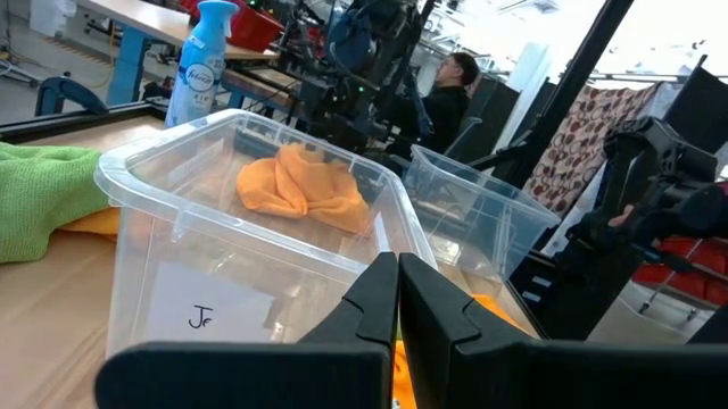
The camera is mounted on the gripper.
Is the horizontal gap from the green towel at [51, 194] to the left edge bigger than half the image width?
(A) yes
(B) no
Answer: B
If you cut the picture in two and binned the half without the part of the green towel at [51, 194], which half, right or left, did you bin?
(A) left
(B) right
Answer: B
